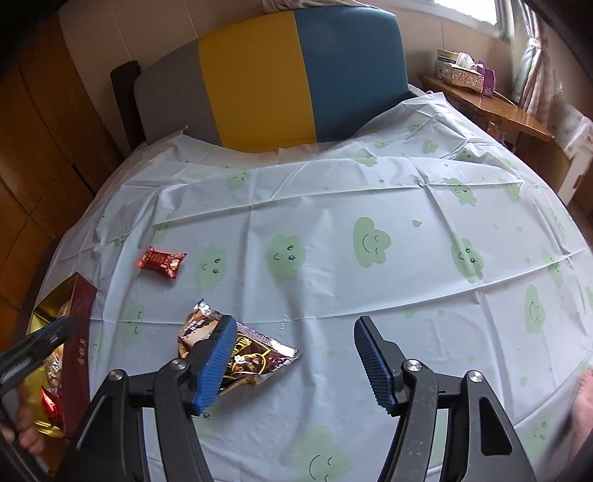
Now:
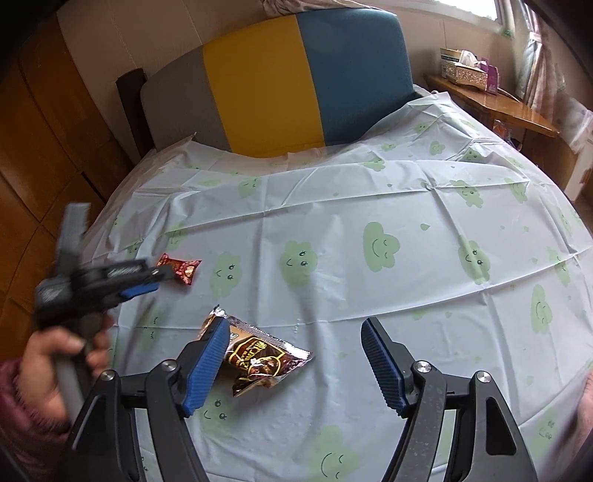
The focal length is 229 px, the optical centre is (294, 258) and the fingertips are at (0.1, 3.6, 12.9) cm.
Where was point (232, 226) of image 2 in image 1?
[219, 219]
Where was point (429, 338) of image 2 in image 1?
[421, 337]
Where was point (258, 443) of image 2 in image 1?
[243, 444]
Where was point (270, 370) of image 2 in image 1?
[255, 368]
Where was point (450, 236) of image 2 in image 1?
[443, 233]
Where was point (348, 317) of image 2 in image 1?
[337, 313]
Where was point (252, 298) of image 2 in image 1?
[237, 293]
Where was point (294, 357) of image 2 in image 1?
[280, 354]
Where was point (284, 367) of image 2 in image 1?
[270, 365]
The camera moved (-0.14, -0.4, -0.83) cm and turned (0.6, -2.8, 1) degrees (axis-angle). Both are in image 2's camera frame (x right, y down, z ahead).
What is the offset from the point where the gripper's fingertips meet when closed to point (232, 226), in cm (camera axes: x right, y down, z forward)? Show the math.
Same point in image 1: (219, 219)
Lens distortion: small
Without the rotation = (219, 219) rotated by (-0.6, 2.8, -1) degrees = (231, 223)
Shift in y = 223 − 226 = -3 px, too small to triangulate
Depth by eye ≈ 32.6 cm
Right of the camera ≈ -9.2 cm
Down from the camera ≈ -4.7 cm
Offset = (right, down, depth) − fingertips = (-9.2, -4.7, 32.6) − (0.1, 3.6, 12.9) = (-9.3, -8.3, 19.7) cm
Between the fingers? no
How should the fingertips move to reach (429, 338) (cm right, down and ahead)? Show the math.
Same point in image 1: (421, 337)
Lens distortion: too large to triangulate
Depth by eye ≈ 18.2 cm
Right of the camera ≈ 12.9 cm
Down from the camera ≈ 7.7 cm
Offset = (right, down, depth) − fingertips = (12.9, 7.7, 18.2) − (0.1, 3.6, 12.9) = (12.8, 4.1, 5.3) cm
Between the fingers? no
